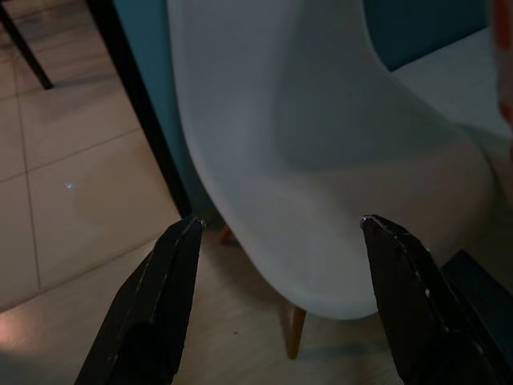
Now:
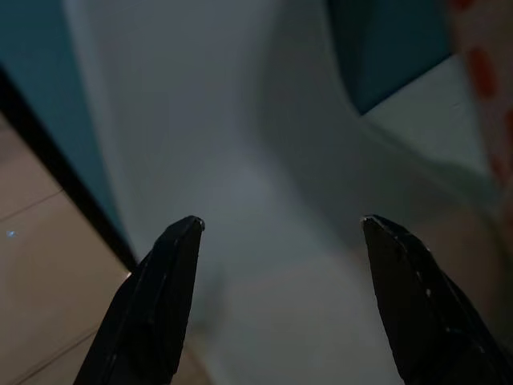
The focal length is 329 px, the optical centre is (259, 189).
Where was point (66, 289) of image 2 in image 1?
[123, 211]
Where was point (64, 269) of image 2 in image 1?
[123, 195]
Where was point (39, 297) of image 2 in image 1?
[103, 214]
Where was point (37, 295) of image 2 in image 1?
[101, 213]
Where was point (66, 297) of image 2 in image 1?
[123, 217]
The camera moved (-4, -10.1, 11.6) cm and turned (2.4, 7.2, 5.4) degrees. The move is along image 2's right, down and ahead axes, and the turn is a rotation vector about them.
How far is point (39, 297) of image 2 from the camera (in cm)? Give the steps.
Same point in image 1: (103, 214)
Lens distortion: small
Without the rotation = (103, 214) rotated by (-2.4, -7.2, -5.4) degrees = (52, 248)
Disparity in y = 248 − 297 = -49 px
Pixels from centre = 248 − 189 = 59 px
Depth = (focal length × move down − pixels from centre × move ahead) / disparity = (329 × (-10.1) − 59 × 11.6) / (-49) = (-3322.9 − 684.4) / (-49) = -4007.3 / (-49) = 81.8 cm
